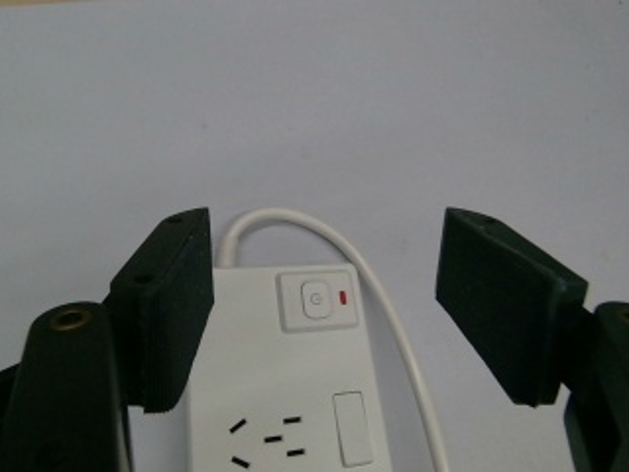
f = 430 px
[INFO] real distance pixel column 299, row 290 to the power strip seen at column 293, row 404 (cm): 5.1
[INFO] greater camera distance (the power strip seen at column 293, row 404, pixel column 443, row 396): pixel column 443, row 396
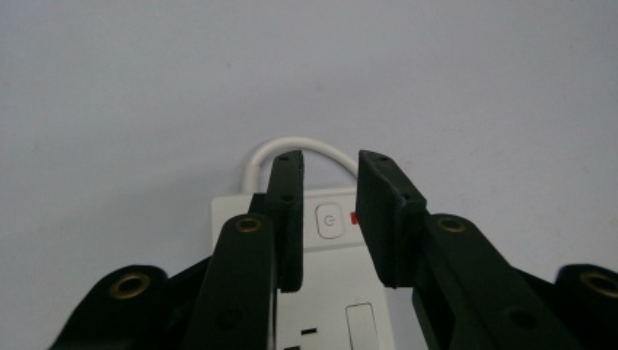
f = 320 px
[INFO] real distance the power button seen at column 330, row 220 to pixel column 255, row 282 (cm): 10.7
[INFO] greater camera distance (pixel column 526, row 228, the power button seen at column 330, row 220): pixel column 526, row 228
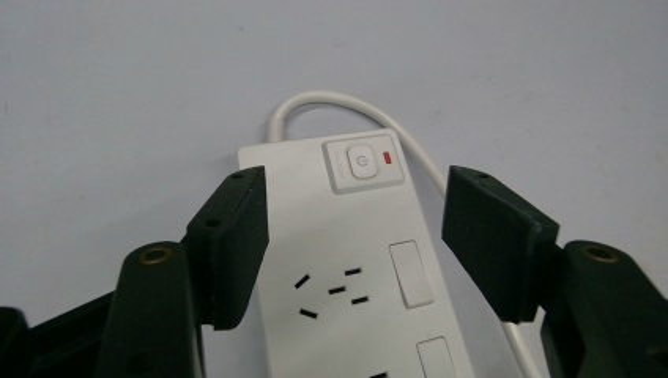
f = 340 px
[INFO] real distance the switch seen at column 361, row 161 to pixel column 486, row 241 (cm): 9.0
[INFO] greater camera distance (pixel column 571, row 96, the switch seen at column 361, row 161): pixel column 571, row 96
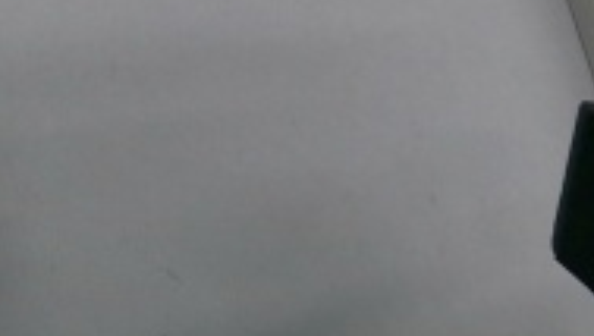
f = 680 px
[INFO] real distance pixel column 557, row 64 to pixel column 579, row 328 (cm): 6.0
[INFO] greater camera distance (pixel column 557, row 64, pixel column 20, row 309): pixel column 557, row 64
